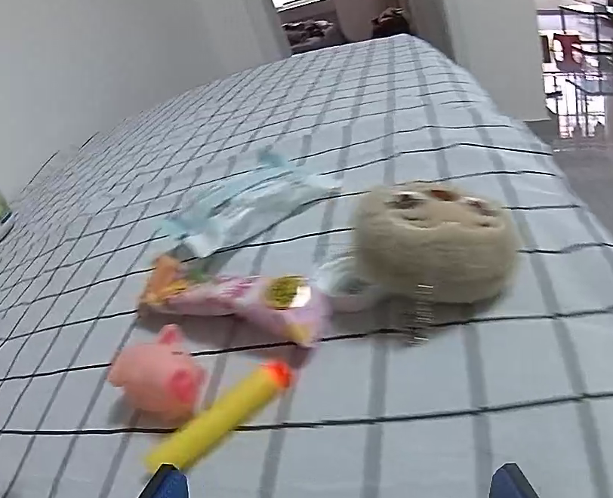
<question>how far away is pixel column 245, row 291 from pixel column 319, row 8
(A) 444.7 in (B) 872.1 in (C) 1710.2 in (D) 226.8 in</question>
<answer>(D) 226.8 in</answer>
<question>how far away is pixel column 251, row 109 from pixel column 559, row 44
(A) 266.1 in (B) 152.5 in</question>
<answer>(B) 152.5 in</answer>
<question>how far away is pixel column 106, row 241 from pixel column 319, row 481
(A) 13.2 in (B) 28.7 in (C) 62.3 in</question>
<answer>(A) 13.2 in</answer>
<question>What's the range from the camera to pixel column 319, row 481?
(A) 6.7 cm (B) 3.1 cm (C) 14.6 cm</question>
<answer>(C) 14.6 cm</answer>
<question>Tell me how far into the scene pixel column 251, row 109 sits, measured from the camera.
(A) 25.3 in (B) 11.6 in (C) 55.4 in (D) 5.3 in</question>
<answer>(A) 25.3 in</answer>
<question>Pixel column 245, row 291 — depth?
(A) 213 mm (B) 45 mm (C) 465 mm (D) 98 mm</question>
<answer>(A) 213 mm</answer>
